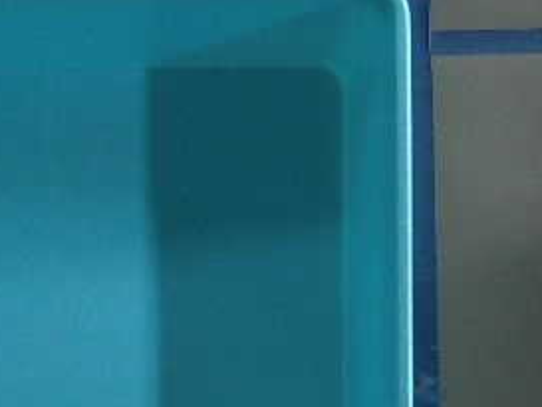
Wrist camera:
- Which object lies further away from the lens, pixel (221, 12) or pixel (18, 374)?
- Pixel (18, 374) lies farther out.
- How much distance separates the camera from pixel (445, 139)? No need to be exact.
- It's 15 inches away.
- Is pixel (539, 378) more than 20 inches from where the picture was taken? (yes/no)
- no
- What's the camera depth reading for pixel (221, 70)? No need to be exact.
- Roughly 15 inches from the viewpoint.
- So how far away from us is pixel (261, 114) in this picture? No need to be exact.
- Around 14 inches.
